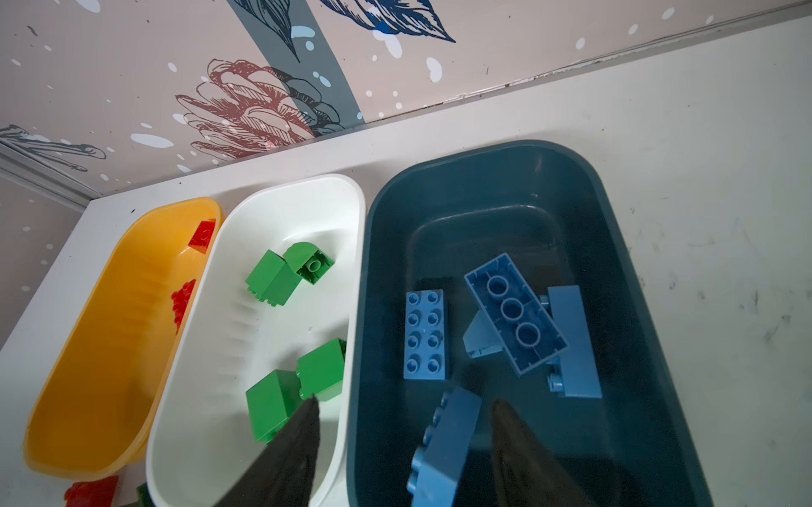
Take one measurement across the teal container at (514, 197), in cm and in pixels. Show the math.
Physical size ≈ 16.3 cm
Edge pixels: (357, 324), (652, 324)
Size in pixels = 652 − 357 = 295 px
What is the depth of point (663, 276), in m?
0.205
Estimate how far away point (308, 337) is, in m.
0.274
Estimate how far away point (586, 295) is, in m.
0.202
